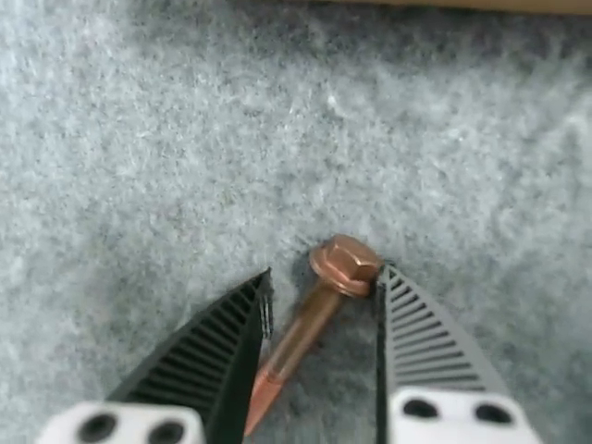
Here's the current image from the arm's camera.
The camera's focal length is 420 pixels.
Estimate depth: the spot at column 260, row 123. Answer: ~9.3 centimetres
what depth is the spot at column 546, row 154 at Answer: ~8.2 centimetres
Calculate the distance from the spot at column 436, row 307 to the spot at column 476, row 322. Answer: ~0.9 centimetres
